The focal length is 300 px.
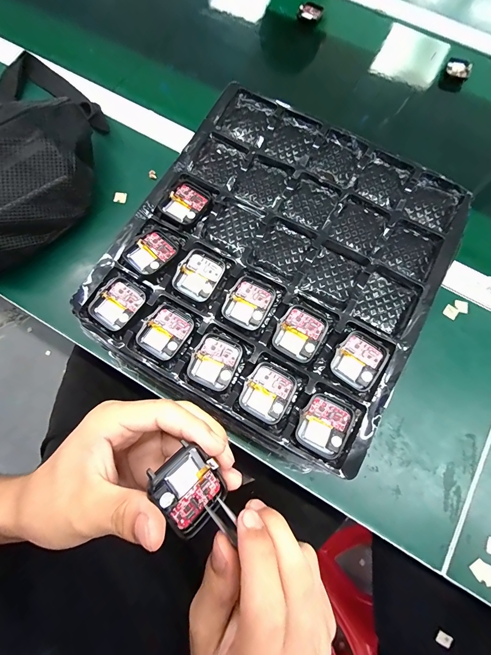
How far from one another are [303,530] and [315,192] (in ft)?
1.604

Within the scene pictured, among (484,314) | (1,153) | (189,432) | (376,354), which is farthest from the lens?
(484,314)

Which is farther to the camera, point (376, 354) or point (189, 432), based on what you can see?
point (376, 354)

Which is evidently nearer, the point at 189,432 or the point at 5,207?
the point at 189,432

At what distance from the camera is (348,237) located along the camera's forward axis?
276 millimetres

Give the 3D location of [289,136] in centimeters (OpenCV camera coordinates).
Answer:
(4.6, -19.6, 31.0)

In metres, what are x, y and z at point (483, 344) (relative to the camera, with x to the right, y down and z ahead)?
(0.289, 0.021, 0.366)

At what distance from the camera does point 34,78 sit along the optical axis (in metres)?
0.463

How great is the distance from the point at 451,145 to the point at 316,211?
1.632 ft

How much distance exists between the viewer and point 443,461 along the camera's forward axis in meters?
0.333

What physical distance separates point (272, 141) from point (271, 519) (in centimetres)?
32.9

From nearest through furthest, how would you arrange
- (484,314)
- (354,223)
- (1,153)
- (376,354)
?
(376,354) → (354,223) → (1,153) → (484,314)

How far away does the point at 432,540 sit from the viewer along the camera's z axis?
314mm

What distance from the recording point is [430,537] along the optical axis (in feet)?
1.033

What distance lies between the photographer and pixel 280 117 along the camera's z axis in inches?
12.14

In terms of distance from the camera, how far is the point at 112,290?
263mm

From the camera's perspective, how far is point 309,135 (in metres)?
0.306

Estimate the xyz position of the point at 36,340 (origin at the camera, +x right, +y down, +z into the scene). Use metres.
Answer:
(-0.753, 0.045, 1.081)

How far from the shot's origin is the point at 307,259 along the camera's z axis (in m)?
0.269

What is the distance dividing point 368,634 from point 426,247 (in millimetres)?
773

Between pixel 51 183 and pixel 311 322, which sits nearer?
pixel 311 322

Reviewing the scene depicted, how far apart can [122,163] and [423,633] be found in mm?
774

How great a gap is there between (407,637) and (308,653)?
414mm
